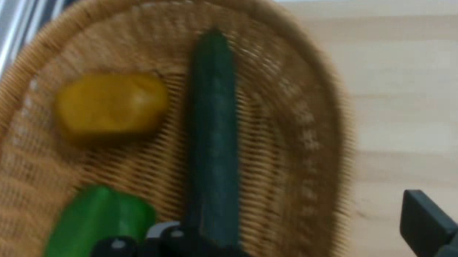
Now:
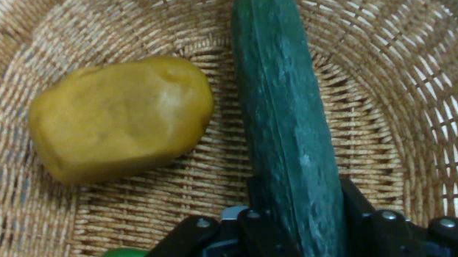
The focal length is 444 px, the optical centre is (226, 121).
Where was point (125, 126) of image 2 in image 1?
[109, 112]
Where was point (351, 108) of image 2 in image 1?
[260, 122]
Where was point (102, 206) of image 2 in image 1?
[91, 166]
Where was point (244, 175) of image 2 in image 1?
[185, 157]
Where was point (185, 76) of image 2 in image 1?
[152, 87]
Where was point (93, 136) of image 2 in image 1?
[89, 116]
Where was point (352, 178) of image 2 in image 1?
[253, 167]
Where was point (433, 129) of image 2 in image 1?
[304, 141]
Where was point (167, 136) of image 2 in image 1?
[134, 122]
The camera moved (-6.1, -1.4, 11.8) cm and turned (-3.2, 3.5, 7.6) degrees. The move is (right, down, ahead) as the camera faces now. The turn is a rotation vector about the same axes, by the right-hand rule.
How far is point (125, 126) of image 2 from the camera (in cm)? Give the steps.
Same point in image 1: (109, 112)
Lens distortion: small
Corrected for the turn = (109, 112) rotated by (3.2, -3.5, -7.6) degrees = (77, 105)
Disparity in x = 77 - 125 = -48 px
Pixels from centre = 77 - 226 = -149 px
Depth = (focal length * move right - pixels from centre * move ahead) / disparity = (444 * (-6.1) - (-149) * 11.8) / (-48) = (-2708.4 - (-1758.2)) / (-48) = -950.2 / (-48) = 19.8 cm
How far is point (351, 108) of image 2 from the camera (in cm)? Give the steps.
Same point in image 1: (260, 122)
Lens distortion: small
Corrected for the turn = (260, 122) rotated by (3.2, -3.5, -7.6) degrees = (231, 95)
Disparity in x = 231 - 351 = -120 px
Pixels from centre = 231 - 226 = 5 px
Depth = (focal length * move right - pixels from centre * move ahead) / disparity = (444 * (-6.1) - 5 * 11.8) / (-120) = (-2708.4 - 59) / (-120) = -2767.4 / (-120) = 23.1 cm
